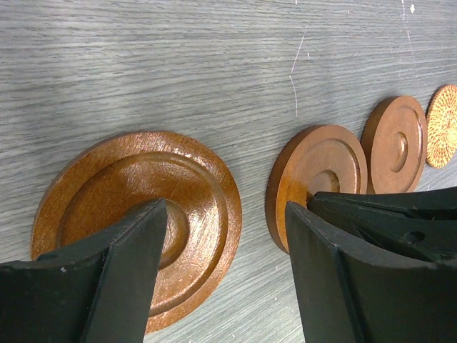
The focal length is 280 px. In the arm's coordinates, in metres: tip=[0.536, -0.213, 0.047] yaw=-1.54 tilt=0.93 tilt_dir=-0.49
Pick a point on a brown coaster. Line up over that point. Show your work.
Brown coaster: at (323, 158)
Spot straight below the gripper: (211, 199)
Error right in the image ≈ 0.099 m
Error up in the image ≈ 0.020 m
Image right, in the arm's axes = (cos(yaw), sin(yaw)) = (cos(-1.54), sin(-1.54)) = (0.031, -1.000)
Image up, in the arm's axes = (-sin(yaw), cos(yaw)) = (1.000, 0.031)
Move = error right * image right + error up * image up = 0.099 * (0.031, -1.000) + 0.020 * (1.000, 0.031) = (0.023, -0.098) m
Goal = tip + move = (0.536, -0.213) + (0.023, -0.098) = (0.559, -0.311) m
Distance to move = sqrt(0.023^2 + (-0.098)^2) = 0.101 m
Lined up to begin with (within 0.02 m)? 0.101 >= 0.02, so no
